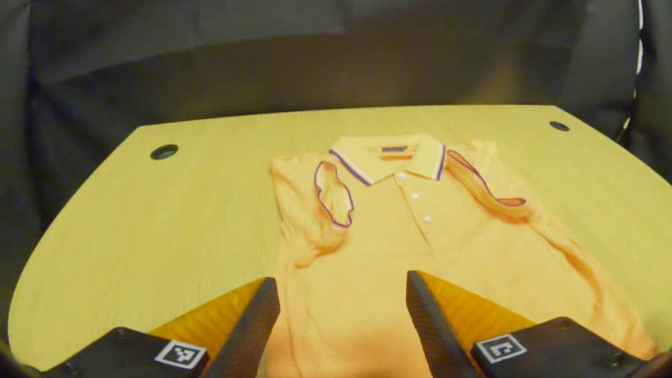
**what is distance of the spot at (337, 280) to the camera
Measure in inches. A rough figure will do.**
10

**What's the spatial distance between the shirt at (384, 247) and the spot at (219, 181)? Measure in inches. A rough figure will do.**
10

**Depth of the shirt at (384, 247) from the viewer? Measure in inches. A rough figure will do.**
11

